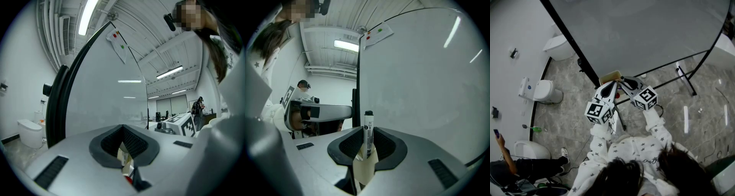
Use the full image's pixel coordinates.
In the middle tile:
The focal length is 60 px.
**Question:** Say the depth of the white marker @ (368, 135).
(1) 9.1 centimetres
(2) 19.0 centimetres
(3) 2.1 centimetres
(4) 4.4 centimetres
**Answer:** 1

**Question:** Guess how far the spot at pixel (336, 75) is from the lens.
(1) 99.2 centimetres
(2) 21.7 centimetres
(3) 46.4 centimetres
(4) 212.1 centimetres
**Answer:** 4

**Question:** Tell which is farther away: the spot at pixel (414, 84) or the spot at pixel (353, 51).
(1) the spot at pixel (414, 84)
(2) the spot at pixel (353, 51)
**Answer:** 2

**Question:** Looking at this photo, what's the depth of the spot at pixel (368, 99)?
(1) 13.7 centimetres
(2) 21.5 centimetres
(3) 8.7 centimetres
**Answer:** 2

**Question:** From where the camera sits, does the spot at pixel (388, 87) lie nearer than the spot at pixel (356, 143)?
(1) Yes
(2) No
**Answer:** 2

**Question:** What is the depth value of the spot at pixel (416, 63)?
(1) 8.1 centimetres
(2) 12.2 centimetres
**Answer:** 2

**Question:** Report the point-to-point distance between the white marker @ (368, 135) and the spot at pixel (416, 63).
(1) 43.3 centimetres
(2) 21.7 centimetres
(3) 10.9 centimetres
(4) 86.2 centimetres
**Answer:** 2

